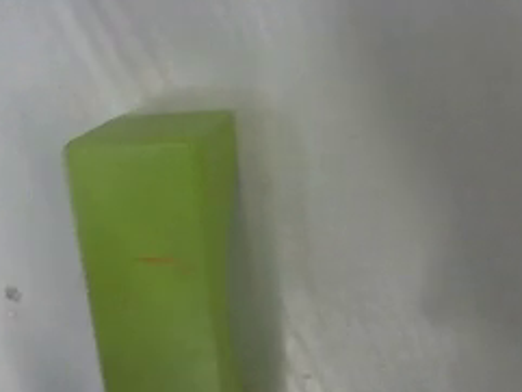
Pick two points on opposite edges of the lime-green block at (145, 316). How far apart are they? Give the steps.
Real span ≈ 2.7 cm
Endpoints: (91, 322), (233, 307)
Span in the image = √((233 − 91)² + (322 − 307)²) = 143 px
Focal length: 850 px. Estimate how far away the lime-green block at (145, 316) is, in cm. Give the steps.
Depth = focal length × real span ÷ span in the image = 850 × 2.7 ÷ 143 = 16.0 cm
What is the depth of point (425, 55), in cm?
14.4
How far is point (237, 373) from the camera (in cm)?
16.7
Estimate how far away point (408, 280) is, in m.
0.162
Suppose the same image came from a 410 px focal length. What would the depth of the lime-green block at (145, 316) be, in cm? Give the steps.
Depth = focal length × real span ÷ span in the image = 410 × 2.7 ÷ 143 = 7.7 cm
